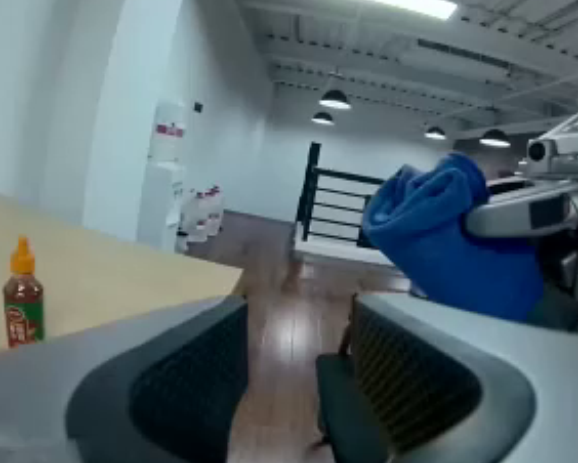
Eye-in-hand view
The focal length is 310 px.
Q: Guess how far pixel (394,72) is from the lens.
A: 3.94 metres
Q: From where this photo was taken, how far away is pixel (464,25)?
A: 2.66 metres
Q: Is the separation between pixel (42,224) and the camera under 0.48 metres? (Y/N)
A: N
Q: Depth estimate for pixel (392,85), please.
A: 4.09 metres
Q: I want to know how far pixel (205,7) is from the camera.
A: 2.24 metres
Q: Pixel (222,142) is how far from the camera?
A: 3.74 metres
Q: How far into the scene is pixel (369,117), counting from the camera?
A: 4.24 metres
